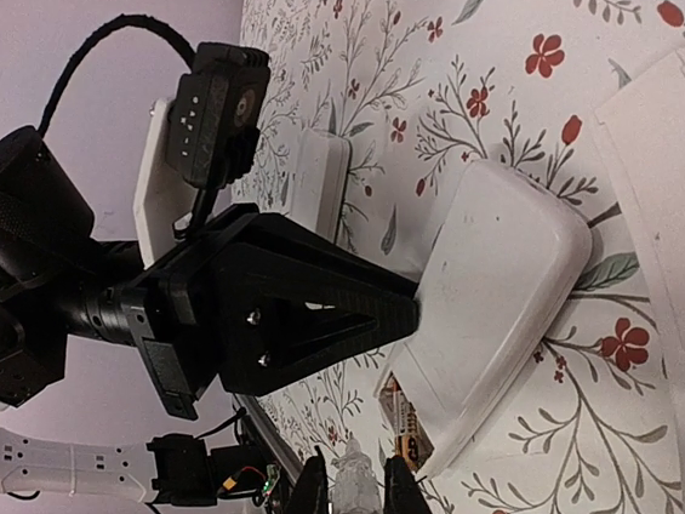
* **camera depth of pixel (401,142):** 20 cm
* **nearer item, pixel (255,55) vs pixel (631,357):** Pixel (631,357)
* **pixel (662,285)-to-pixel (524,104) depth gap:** 6 cm
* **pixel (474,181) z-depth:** 13 cm
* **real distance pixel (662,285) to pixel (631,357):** 4 cm
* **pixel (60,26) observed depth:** 53 cm
